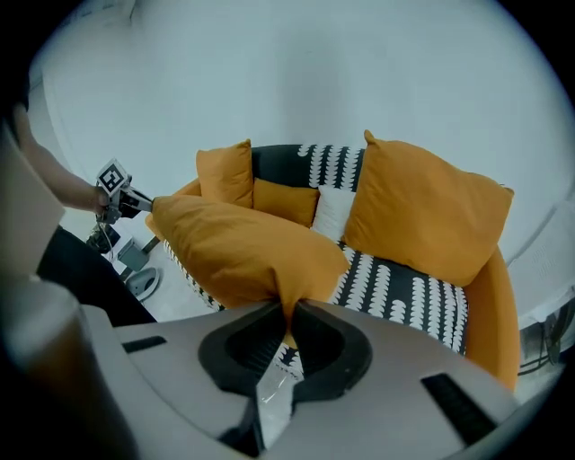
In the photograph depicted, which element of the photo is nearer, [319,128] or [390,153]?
[390,153]

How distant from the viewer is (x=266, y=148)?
24.35 inches

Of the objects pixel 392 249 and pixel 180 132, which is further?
pixel 180 132

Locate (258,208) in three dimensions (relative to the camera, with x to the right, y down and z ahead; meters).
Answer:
(-0.151, -0.104, 0.661)

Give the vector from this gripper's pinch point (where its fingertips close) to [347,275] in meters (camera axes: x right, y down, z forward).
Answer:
(0.190, 0.090, 0.285)

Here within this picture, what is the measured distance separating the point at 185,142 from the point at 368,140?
1.478m

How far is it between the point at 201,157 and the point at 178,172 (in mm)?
996

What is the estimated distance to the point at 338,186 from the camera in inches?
19.58

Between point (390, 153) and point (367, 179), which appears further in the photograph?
point (367, 179)

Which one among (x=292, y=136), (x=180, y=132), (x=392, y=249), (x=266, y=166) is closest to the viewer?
(x=392, y=249)

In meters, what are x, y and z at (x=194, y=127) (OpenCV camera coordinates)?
(-0.737, -0.806, 0.781)

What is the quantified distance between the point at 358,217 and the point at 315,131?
15.40 inches

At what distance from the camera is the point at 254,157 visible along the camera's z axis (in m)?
0.650

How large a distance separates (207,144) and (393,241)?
4.105 ft

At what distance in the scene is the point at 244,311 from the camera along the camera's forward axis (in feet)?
0.262

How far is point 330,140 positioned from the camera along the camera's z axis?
1.563ft

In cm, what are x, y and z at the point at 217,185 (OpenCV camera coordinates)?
(-36.8, -23.1, 64.1)

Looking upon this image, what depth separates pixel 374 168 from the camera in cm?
30.8

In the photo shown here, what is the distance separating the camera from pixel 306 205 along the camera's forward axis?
0.551 metres

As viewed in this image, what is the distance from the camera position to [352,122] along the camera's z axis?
38.7 cm

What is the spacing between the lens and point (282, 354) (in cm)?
28.0

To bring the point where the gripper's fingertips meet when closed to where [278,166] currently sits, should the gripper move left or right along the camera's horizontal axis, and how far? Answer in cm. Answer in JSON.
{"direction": "left", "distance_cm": 4.2}

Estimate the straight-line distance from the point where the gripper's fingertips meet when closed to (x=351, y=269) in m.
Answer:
0.372

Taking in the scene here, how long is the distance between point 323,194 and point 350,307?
0.400 m

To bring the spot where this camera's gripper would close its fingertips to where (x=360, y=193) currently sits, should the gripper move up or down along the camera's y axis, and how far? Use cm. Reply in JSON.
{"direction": "up", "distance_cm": 16.1}

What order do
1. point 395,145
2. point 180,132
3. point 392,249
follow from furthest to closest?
point 180,132, point 392,249, point 395,145

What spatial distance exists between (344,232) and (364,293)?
21.9cm
